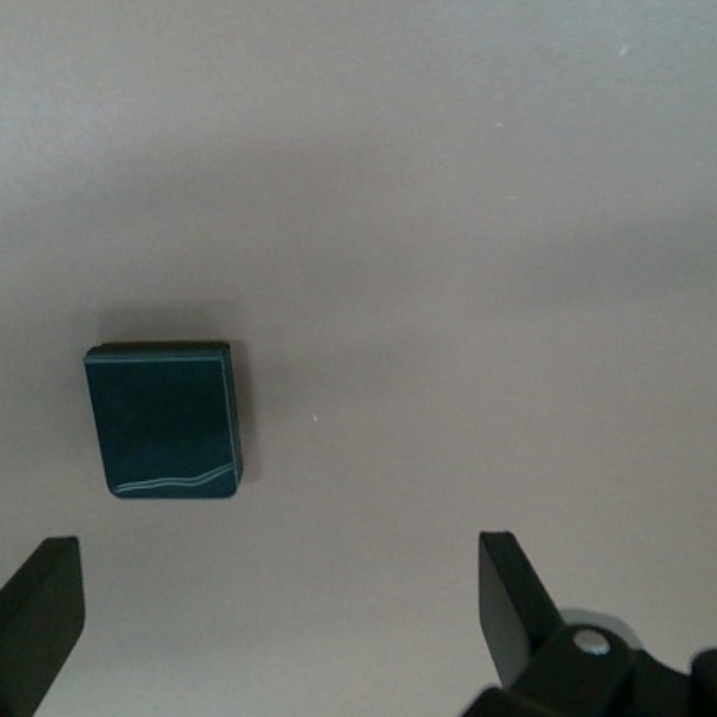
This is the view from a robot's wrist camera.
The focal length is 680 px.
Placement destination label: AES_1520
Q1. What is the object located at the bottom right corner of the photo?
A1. A black gripper finger

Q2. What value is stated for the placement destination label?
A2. AES_1520

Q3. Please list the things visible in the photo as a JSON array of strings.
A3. ["dark teal box-shaped object", "left gripper finger", "right gripper finger", "grey surface"]

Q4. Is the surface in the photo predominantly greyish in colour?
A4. Yes

